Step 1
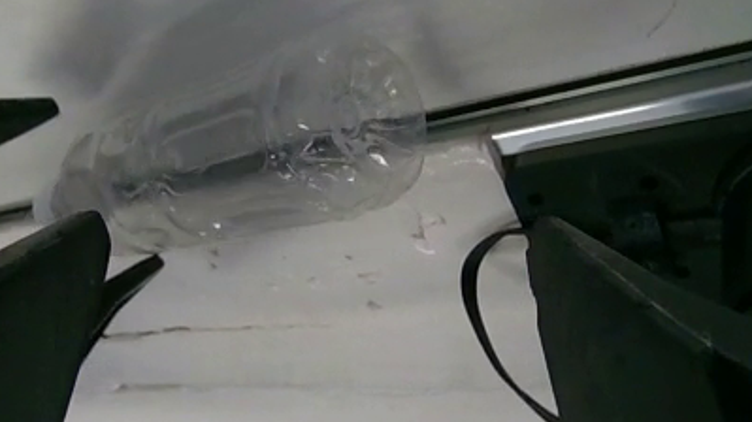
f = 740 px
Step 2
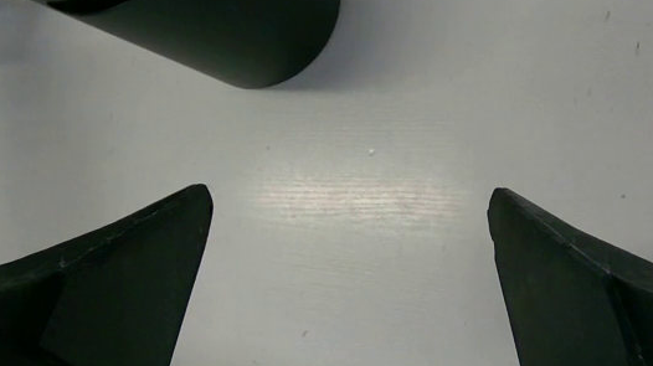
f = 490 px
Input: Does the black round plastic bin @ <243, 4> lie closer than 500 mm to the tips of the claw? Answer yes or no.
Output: yes
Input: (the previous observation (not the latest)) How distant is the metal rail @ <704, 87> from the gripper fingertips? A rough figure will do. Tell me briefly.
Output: Something like 146 mm.
